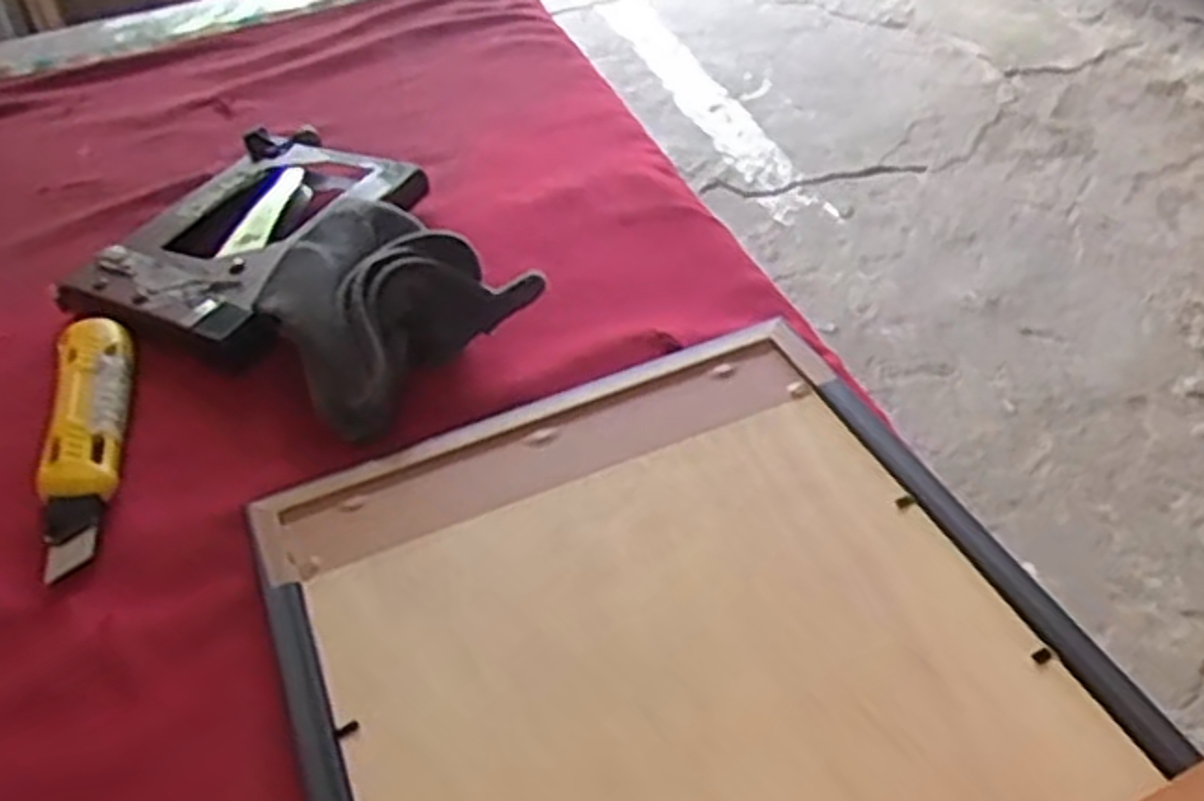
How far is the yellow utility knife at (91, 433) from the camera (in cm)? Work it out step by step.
Edges: (98, 316), (56, 583)
True span across the view ~ 11.7 cm
Span in the image = sqrt((98 - 56)**2 + (583 - 316)**2) = 270 px
Focal length ~ 1090 px
Depth = focal length * true span / span in the image = 1090 * 11.7 / 270 = 47.2 cm
